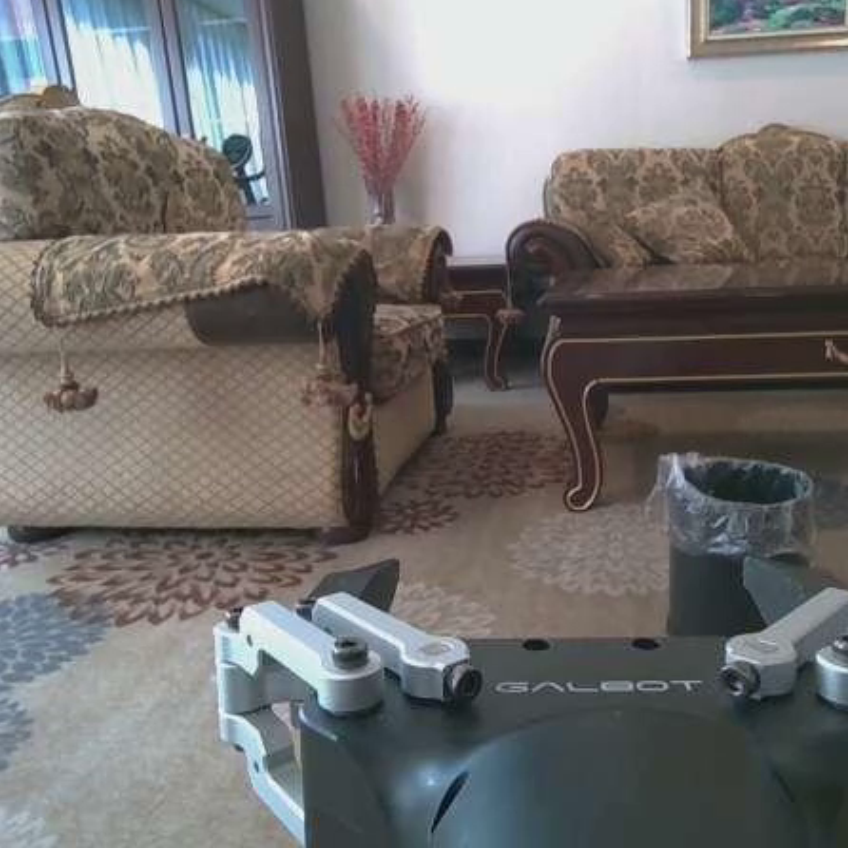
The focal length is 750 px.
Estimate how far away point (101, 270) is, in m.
1.379
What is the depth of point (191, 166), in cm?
209.7
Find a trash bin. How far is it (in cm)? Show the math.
Position in the image: (732, 510)
Opposite edges: (670, 543), (810, 543)
Span in the image = 810 - 670 = 140 px
Real span: about 20.5 cm
Depth = focal length * real span / span in the image = 750 * 20.5 / 140 = 109.8 cm
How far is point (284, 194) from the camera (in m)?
3.308
